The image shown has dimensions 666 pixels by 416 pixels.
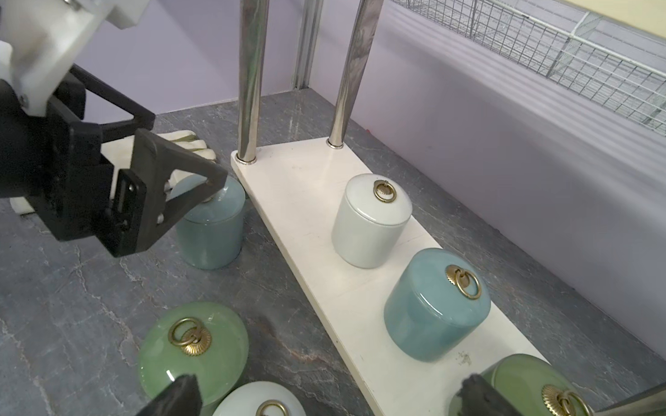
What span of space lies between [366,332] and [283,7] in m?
0.665

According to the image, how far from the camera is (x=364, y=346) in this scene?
29.1 cm

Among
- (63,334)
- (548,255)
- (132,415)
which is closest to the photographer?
(132,415)

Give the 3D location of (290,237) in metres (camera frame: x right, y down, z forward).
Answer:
(-0.051, 0.033, 0.361)

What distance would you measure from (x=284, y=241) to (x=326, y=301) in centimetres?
8.4

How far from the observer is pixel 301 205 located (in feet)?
1.327

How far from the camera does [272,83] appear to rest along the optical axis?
0.773 m

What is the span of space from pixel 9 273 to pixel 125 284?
11.2 centimetres

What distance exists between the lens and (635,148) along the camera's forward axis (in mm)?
442

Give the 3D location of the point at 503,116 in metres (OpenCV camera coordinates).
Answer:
(0.292, -0.146, 0.539)

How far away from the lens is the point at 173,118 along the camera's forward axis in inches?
22.52

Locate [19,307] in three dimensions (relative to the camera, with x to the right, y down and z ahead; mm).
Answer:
(-315, 93, 293)

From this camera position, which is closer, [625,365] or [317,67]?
[625,365]

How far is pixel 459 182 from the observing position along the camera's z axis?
621 mm

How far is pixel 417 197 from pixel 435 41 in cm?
26.9

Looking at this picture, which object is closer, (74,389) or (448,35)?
(74,389)

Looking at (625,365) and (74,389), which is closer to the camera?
(74,389)

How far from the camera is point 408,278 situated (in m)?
0.274

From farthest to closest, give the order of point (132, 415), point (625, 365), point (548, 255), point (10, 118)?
point (548, 255) → point (625, 365) → point (132, 415) → point (10, 118)

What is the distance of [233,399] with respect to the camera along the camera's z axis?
218mm

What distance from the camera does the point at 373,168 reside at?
62.8cm

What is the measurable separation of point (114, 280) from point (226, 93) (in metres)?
0.483

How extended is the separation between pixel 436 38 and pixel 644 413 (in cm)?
55.9
